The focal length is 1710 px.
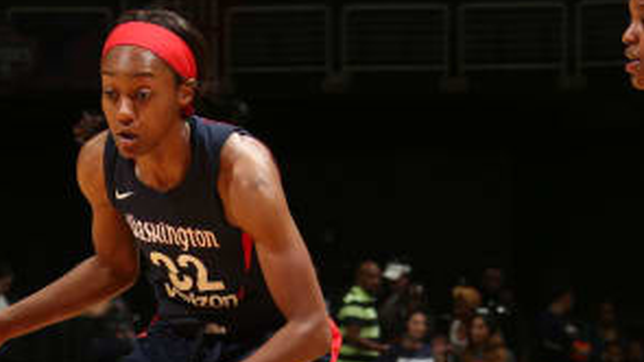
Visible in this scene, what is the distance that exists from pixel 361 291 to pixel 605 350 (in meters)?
3.03

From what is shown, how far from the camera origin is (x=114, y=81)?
14.1 ft

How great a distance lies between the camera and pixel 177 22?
445 cm

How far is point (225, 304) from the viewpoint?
4.48 meters

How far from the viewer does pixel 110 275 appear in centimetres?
475

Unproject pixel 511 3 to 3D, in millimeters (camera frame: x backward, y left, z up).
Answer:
(-19703, -2129, 2006)

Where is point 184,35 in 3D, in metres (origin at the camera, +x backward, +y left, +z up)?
(-4.43, 0.36, 0.38)

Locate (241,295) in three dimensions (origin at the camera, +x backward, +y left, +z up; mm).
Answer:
(-4478, 211, -301)

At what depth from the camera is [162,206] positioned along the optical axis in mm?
4438

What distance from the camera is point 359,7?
19544mm

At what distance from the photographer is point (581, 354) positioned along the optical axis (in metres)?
15.0

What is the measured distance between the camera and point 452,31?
64.5 ft

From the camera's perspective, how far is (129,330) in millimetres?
13670
